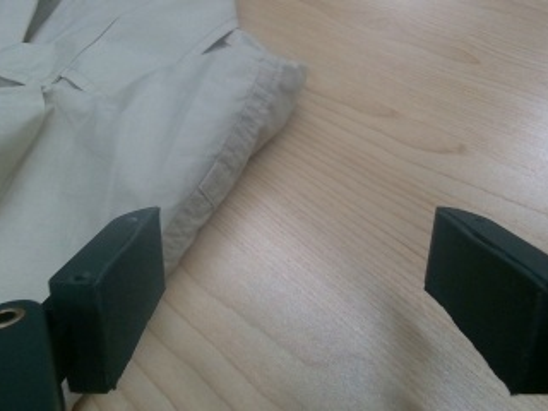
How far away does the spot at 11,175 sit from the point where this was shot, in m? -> 0.15 metres
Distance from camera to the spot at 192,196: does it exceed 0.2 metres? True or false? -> false
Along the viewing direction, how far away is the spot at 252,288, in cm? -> 13 centimetres
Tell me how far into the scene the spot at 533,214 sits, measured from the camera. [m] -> 0.14 metres
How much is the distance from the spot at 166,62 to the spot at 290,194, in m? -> 0.10 metres
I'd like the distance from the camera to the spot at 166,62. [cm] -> 18 centimetres
